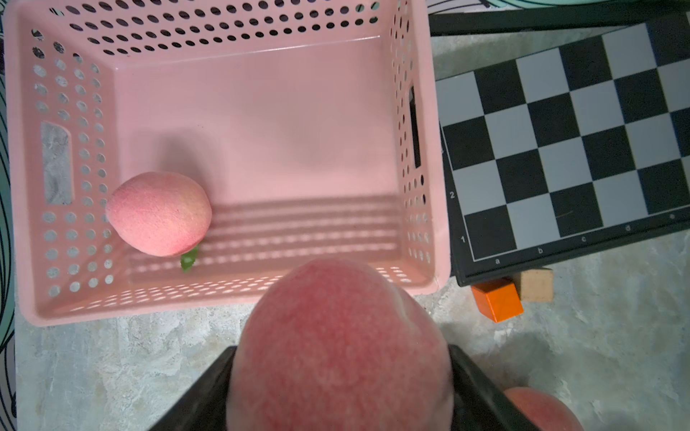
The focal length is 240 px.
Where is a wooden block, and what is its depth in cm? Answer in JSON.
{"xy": [533, 285], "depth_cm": 23.1}
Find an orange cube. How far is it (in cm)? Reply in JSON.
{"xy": [498, 300], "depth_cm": 23.3}
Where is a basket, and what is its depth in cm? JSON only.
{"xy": [149, 306], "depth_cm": 19.0}
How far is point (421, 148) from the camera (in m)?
0.191
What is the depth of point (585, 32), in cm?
25.6
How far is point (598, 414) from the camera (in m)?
0.253
